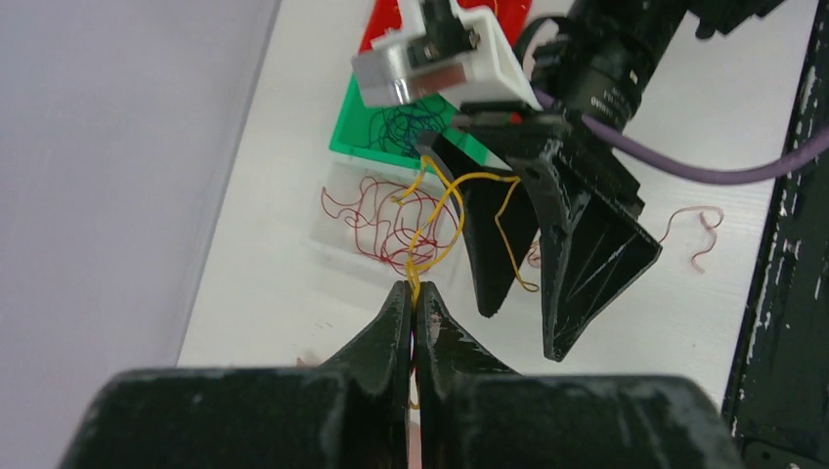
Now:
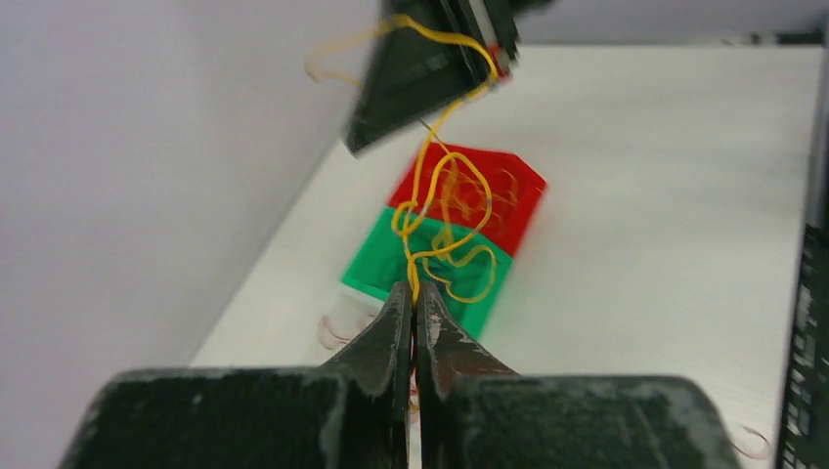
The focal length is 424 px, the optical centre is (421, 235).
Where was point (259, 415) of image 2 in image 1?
on the gripper
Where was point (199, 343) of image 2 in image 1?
[214, 238]
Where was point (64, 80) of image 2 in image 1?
out of view
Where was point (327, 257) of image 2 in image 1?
[312, 130]
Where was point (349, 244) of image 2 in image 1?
[331, 112]
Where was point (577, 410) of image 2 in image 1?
on the gripper
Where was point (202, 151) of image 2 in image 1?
[143, 39]
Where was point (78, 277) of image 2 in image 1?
[72, 201]
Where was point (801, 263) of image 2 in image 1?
[811, 40]
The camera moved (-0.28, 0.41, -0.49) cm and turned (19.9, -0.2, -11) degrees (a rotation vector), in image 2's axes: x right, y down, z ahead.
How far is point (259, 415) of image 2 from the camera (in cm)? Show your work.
Same point in image 1: it moves with the camera, so can't triangulate
Estimated depth ≈ 3.1 cm
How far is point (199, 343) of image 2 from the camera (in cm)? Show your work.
Same point in image 1: (214, 238)
Lens distortion: small
Without the rotation = (214, 238) rotated by (-19.9, 0.2, 11) degrees = (195, 348)
Disparity in y = 348 - 343 = 5 px, too small to triangulate
Estimated depth ≈ 65.0 cm
